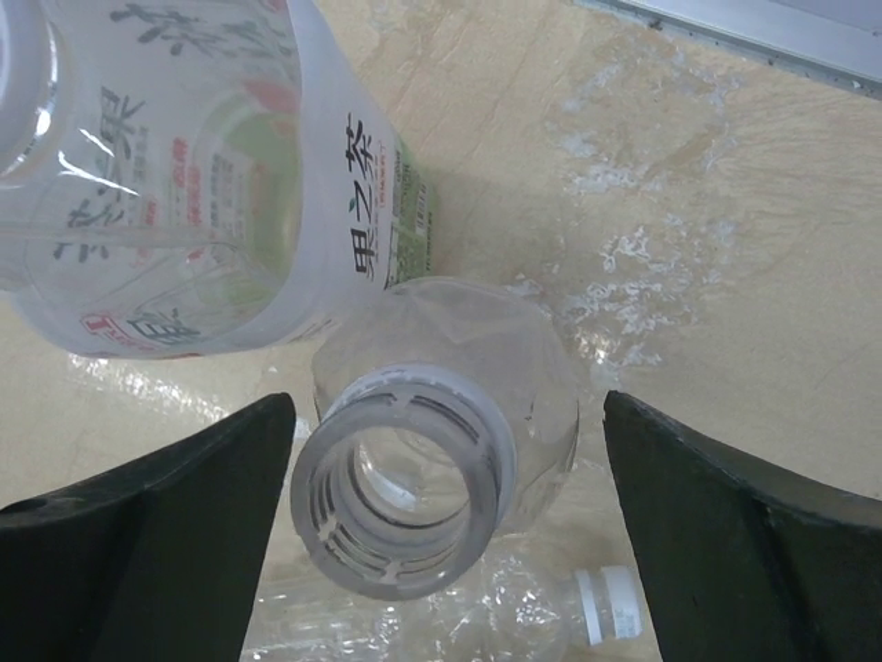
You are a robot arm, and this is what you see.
The bottle cap at pixel column 35, row 68, left of the hand or right of it? Answer in JSON. Answer: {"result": "left"}
